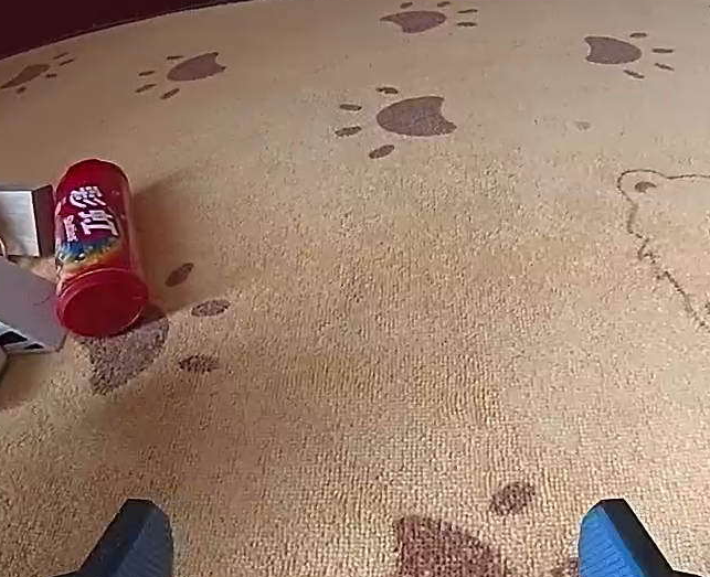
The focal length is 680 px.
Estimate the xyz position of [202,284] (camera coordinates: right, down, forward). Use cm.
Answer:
(-5.8, -0.2, 25.4)

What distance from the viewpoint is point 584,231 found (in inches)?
9.83

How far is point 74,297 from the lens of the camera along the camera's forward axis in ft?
0.731

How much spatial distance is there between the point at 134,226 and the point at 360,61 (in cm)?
18.4

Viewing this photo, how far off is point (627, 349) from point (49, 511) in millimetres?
189

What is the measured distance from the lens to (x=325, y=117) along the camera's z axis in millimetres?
339

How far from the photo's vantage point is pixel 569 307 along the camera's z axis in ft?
0.728

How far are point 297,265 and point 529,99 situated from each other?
0.160 metres

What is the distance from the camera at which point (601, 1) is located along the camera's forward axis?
0.435 meters

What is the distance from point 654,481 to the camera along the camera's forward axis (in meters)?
0.169

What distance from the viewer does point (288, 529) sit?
0.175 metres

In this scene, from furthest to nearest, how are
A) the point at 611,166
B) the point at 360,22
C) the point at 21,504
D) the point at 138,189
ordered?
the point at 360,22 > the point at 138,189 > the point at 611,166 > the point at 21,504

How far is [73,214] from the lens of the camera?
255 mm

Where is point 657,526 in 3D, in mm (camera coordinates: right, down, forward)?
(79, 62, 159)

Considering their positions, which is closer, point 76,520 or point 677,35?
point 76,520

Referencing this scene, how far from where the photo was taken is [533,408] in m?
0.193

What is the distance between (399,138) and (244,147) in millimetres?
76

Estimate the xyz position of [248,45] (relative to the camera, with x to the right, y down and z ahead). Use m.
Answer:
(-0.070, -0.161, 0.428)

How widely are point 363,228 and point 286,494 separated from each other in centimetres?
11.8

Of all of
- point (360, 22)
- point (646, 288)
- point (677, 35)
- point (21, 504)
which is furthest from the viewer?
point (360, 22)

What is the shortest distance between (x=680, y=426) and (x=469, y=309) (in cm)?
8.0

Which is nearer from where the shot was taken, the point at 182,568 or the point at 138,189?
the point at 182,568

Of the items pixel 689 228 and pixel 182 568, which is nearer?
pixel 182 568
